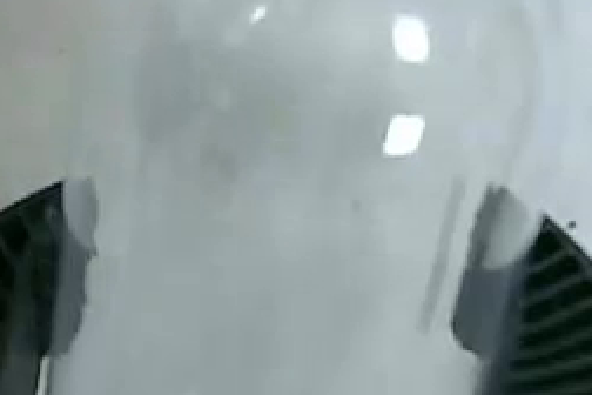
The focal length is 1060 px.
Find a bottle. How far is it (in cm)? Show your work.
Pixel: (315, 135)
Endpoints: (81, 134), (533, 221)
Apparent size = sqrt((533 - 81)^2 + (221 - 134)^2) = 460 px
Physical size: about 5.8 cm
Depth = focal length * physical size / apparent size = 1060 * 5.8 / 460 = 13.4 cm
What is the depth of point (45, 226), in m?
0.129
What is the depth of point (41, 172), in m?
0.135
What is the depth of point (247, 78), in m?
0.127
